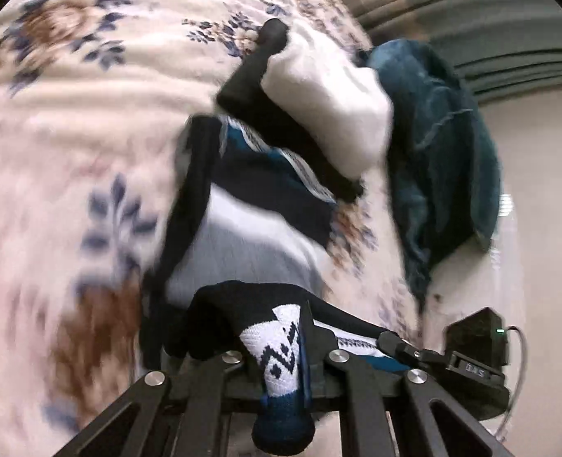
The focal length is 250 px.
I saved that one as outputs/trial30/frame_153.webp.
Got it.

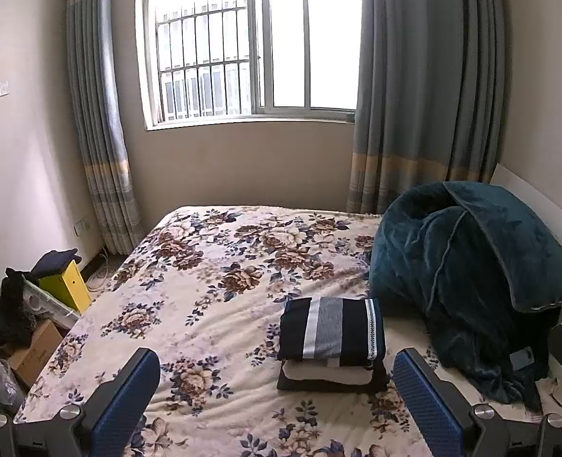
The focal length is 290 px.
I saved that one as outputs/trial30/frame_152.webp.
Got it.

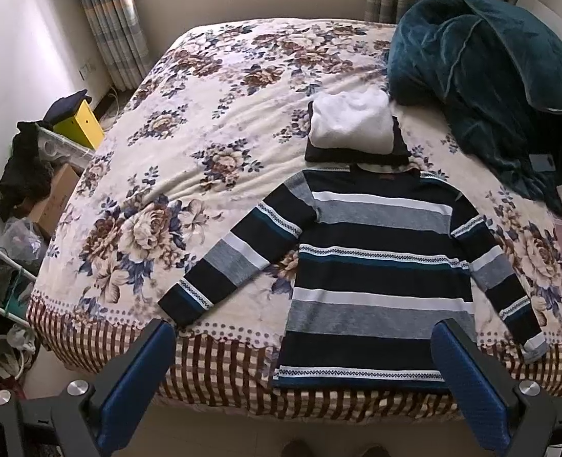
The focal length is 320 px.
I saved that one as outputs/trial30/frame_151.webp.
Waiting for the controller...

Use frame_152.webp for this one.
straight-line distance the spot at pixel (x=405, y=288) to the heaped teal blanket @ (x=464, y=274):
22.7 centimetres.
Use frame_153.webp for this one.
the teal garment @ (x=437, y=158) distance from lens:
62.5 centimetres.
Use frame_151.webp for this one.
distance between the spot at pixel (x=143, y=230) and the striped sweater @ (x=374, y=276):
62.0 centimetres.
